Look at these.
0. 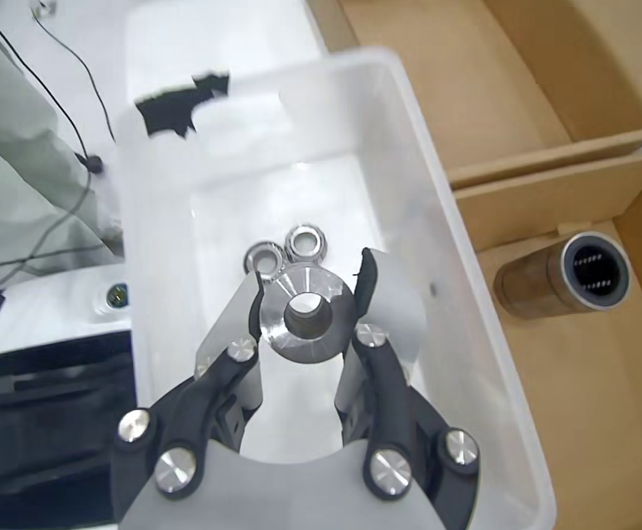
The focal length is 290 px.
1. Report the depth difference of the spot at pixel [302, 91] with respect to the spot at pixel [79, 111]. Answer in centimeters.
-78.3
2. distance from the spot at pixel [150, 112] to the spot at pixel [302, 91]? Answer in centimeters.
10.5
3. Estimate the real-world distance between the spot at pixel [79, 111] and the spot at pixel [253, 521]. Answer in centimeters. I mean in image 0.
145.3
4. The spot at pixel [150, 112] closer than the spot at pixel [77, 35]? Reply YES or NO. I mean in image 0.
YES.
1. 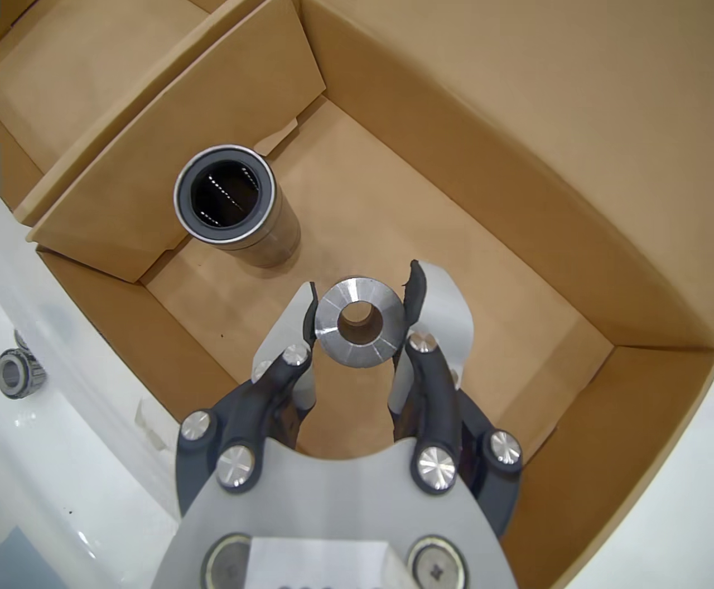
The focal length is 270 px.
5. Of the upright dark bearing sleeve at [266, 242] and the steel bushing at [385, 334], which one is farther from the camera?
upright dark bearing sleeve
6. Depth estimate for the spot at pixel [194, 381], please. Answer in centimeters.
15.2
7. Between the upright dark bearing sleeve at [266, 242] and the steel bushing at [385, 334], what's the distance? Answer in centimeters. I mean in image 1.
8.1
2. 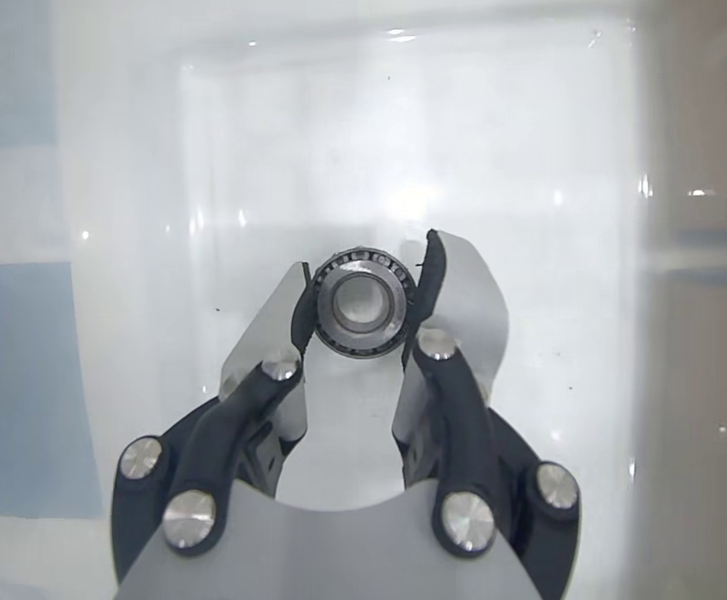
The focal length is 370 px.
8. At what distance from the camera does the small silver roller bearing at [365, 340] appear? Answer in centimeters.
11.9
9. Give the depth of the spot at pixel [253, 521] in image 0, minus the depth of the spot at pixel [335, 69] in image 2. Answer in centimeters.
-7.4
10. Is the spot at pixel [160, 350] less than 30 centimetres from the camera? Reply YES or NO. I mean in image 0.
YES.
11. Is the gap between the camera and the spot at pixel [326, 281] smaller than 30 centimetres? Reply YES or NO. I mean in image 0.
YES.
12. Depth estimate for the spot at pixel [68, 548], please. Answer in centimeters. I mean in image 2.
16.2
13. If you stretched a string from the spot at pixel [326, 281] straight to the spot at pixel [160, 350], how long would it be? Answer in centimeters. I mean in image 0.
11.7
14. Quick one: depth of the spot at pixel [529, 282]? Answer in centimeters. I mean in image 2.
13.5
